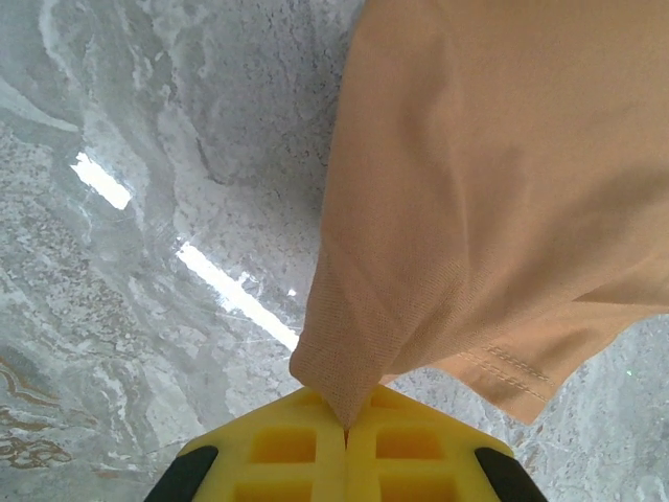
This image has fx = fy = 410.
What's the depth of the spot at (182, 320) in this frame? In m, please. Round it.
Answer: It's 0.13 m away.
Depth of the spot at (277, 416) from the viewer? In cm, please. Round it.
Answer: Its depth is about 7 cm.
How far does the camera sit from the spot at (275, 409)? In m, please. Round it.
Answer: 0.08 m from the camera.
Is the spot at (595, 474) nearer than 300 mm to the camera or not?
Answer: yes
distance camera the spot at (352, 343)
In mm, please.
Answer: Maybe 81 mm.
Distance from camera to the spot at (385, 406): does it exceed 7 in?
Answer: no
